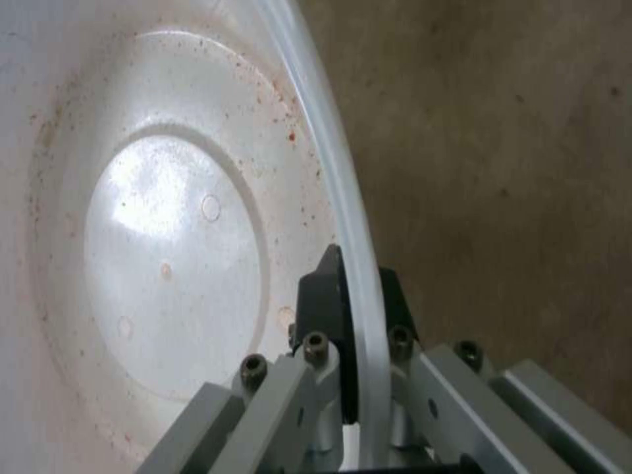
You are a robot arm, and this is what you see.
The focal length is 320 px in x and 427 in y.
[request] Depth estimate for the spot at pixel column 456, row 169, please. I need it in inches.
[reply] Close to 31.4 in.
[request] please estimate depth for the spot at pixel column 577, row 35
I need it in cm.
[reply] I'd say 64.9 cm.
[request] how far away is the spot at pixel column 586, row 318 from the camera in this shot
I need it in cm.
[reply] Depth: 76.4 cm.
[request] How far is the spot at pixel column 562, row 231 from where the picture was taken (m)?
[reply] It's about 0.736 m away.
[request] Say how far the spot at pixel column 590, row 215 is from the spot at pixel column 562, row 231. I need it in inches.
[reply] About 2.2 in, straight-line.
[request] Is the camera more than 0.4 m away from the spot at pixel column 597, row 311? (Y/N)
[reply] Y
